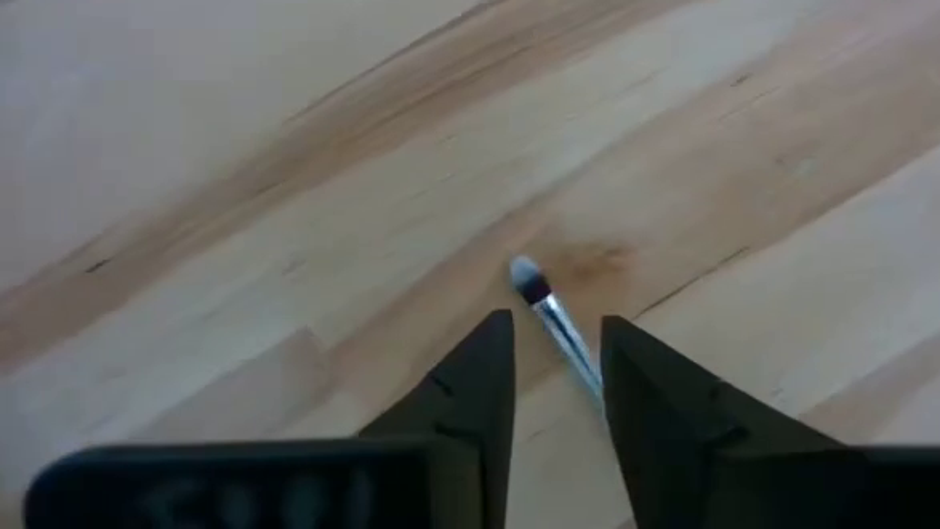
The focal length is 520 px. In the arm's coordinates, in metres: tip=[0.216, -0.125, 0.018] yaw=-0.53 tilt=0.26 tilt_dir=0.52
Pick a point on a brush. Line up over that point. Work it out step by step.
Brush: at (529, 279)
Going straight down, the gripper lands at: (546, 311)
Error right in the picture ≈ -0.005 m
Error up in the picture ≈ 0.008 m
Picture right, in the arm's axes = (cos(yaw), sin(yaw)) = (cos(-0.53), sin(-0.53)) = (0.863, -0.506)
Picture up, in the arm's axes = (-sin(yaw), cos(yaw)) = (0.506, 0.863)
Move = error right × picture right + error up × picture up = -0.005 × (0.863, -0.506) + 0.008 × (0.506, 0.863) = (0.000, 0.009) m
Goal = tip + move = (0.216, -0.125) + (0.000, 0.009) = (0.216, -0.116) m
Distance to move = √(0.000² + 0.009²) = 0.009 m
Already lined up (within 0.02 m)? 0.009 < 0.02, so yes
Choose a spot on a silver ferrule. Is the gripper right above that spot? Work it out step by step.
Silver ferrule: at (550, 310)
Going straight down, the gripper lands at: (546, 311)
Error right in the picture ≈ 0.000 m
Error up in the picture ≈ 0.000 m
Picture right, in the arm's axes = (cos(yaw), sin(yaw)) = (cos(-0.53), sin(-0.53)) = (0.863, -0.506)
Picture up, in the arm's axes = (-sin(yaw), cos(yaw)) = (0.506, 0.863)
Move = error right × picture right + error up × picture up = 0.000 × (0.863, -0.506) + 0.000 × (0.506, 0.863) = (0.000, 0.000) m
Goal = tip + move = (0.216, -0.125) + (0.000, 0.000) = (0.216, -0.125) m
Distance to move = √(0.000² + 0.000²) = 0.000 m
Lined up (within 0.02 m)? 0.000 < 0.02, so yes
